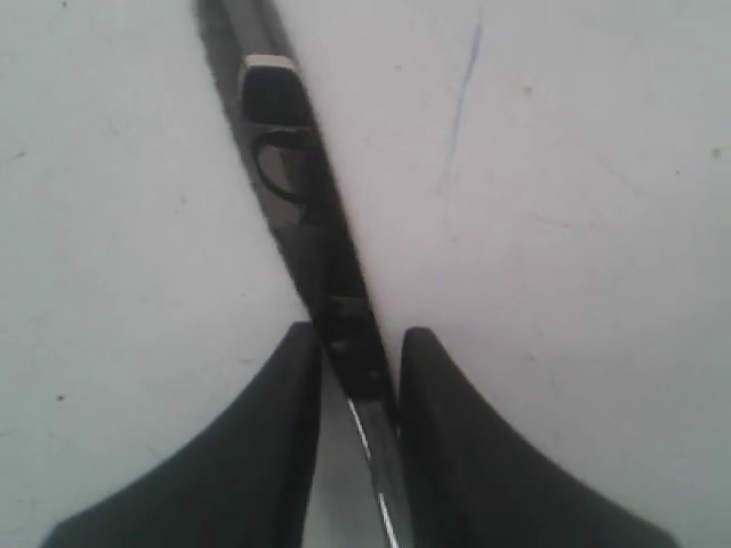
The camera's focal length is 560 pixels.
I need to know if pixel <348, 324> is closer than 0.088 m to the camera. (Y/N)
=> N
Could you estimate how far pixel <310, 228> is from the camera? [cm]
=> ~12.0 cm
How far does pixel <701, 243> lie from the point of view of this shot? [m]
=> ~0.123 m
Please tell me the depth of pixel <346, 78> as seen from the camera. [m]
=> ~0.114 m
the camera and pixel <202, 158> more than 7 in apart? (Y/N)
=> N
